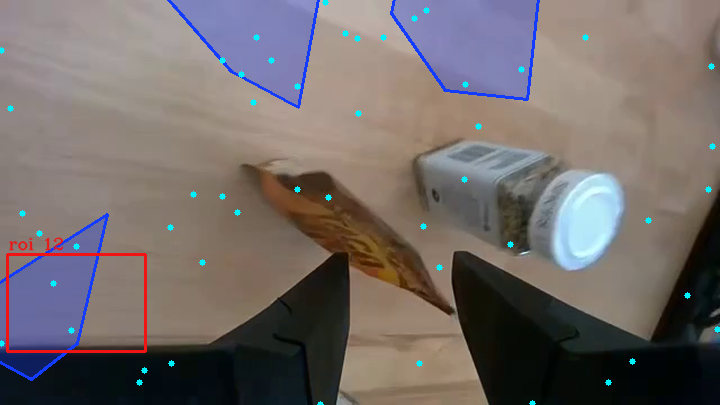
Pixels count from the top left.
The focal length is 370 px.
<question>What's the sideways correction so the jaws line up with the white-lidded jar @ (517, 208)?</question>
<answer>0.062 metres to the right</answer>
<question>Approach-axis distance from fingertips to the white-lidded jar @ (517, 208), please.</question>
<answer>0.063 metres</answer>
